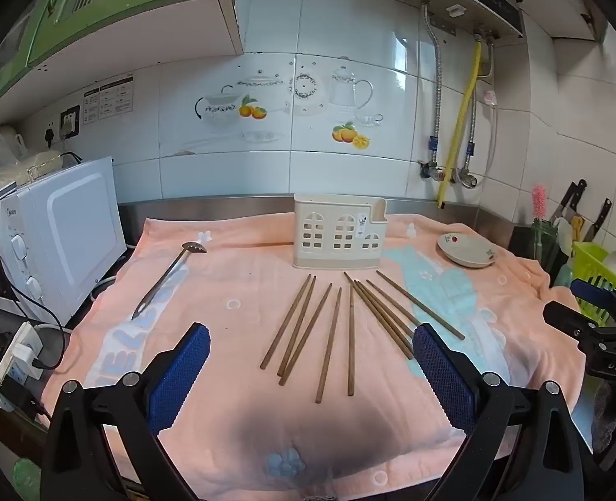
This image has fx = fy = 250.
Please report the distance between the lens and the spot at pixel 149,128. roughly 474 millimetres
quick q: the spot at pixel 477,343 farther from cam than the spot at pixel 391,385? Return a boolean. true
Looking at this photo, what's the depth of the spot at pixel 474,270? roughly 539 millimetres
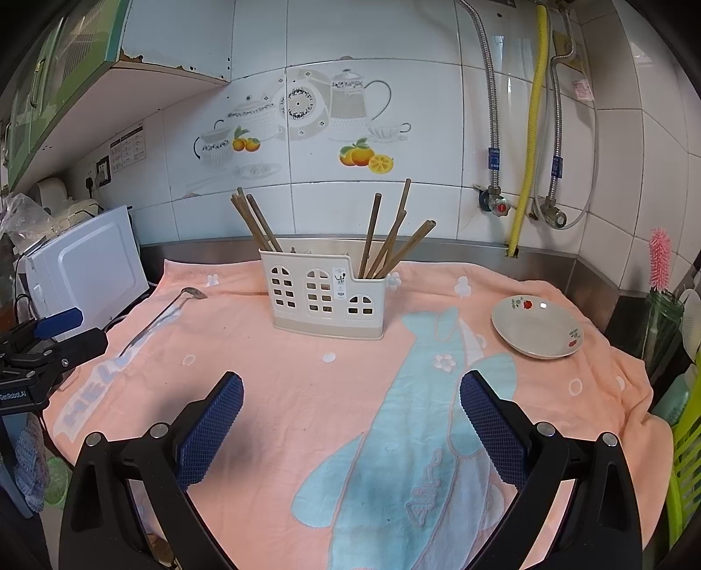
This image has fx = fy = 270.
Please report the distance between the lens and the spot at pixel 179,293. roughly 504 millimetres
quick q: the spot at pixel 418,504 farther from cam than the spot at pixel 436,407? Return a boolean. false
Looking at this photo, what's the depth of the spot at pixel 205,351? roughly 401 millimetres
